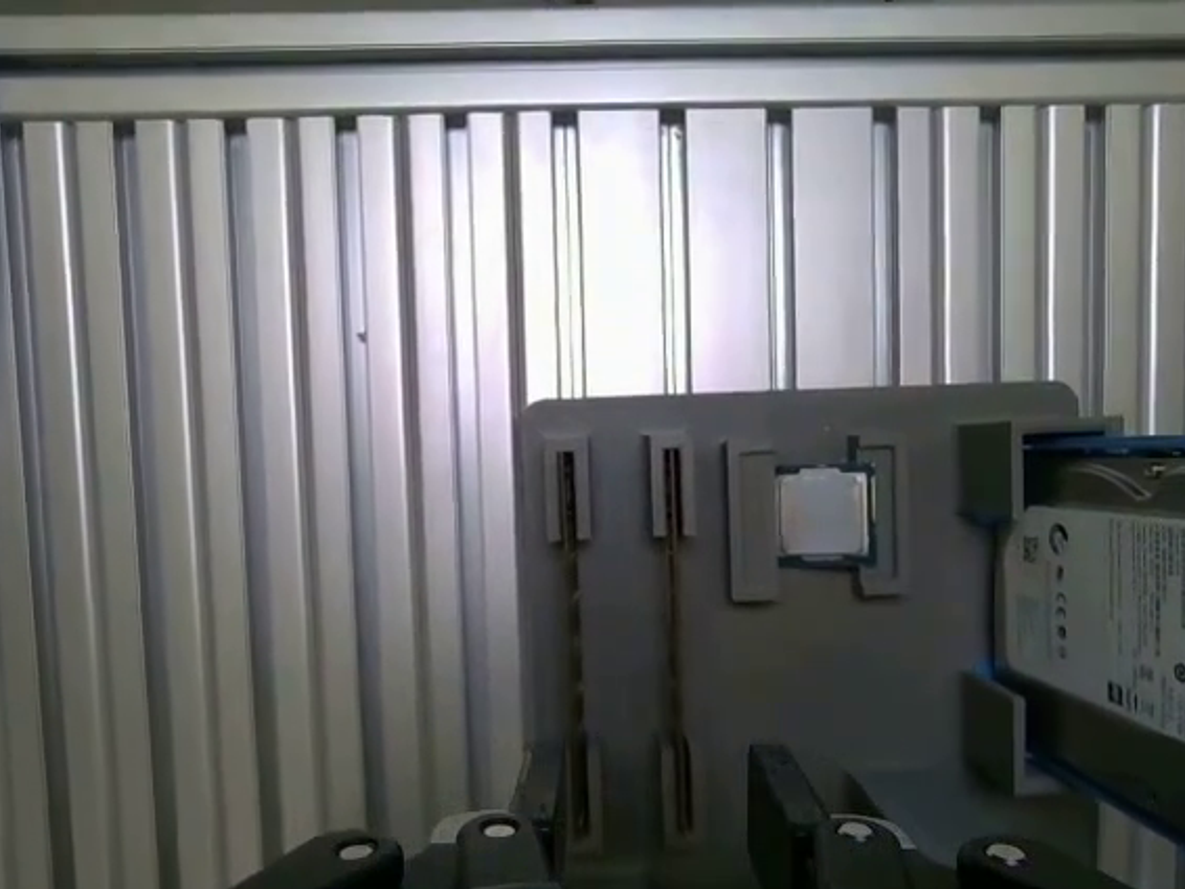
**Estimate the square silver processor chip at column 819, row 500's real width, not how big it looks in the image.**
Approximately 3.1 centimetres.

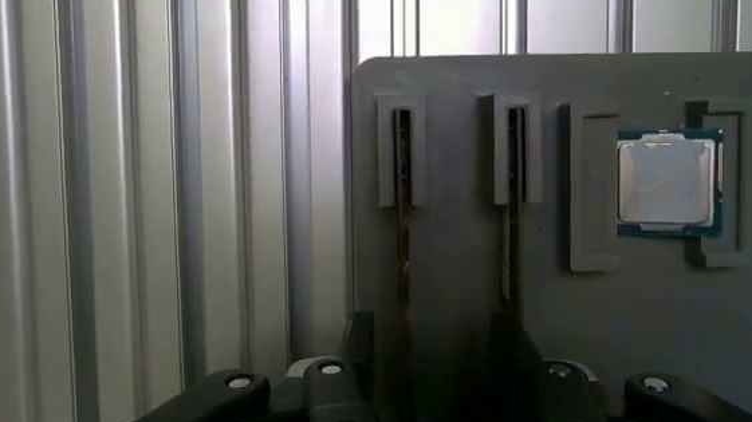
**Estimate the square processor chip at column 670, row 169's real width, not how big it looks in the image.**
Approximately 3.3 centimetres.

